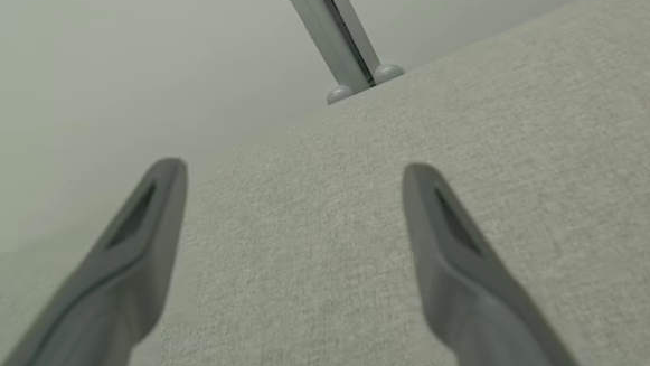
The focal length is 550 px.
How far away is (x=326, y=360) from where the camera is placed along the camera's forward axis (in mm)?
233

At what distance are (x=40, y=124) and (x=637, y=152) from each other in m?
0.783

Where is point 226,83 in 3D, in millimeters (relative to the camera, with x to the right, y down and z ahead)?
(-133, -136, 729)

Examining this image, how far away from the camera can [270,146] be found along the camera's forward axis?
428mm

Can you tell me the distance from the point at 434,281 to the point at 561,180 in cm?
18.4

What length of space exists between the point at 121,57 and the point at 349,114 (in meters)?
0.442

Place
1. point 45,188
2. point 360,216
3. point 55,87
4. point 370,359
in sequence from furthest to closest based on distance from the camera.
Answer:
point 45,188, point 55,87, point 360,216, point 370,359

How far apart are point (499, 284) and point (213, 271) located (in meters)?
0.258

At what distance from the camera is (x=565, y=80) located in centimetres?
30.4

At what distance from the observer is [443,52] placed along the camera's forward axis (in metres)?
0.687

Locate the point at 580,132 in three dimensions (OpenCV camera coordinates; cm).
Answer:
(12.1, -2.4, 26.4)

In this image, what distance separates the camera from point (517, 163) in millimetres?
267

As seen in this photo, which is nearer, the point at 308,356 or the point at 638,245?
the point at 638,245

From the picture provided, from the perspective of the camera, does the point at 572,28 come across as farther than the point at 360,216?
Yes

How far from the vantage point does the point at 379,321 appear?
234 mm

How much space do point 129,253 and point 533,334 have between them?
57 mm

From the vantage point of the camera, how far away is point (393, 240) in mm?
267

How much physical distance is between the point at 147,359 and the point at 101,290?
0.232 m

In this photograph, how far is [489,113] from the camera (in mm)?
313

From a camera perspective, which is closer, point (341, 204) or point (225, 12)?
point (341, 204)

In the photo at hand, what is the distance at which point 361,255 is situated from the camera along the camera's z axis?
0.269m

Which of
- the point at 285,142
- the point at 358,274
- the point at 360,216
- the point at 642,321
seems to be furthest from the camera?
the point at 285,142

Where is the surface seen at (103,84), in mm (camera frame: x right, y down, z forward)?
(-307, -137, 741)
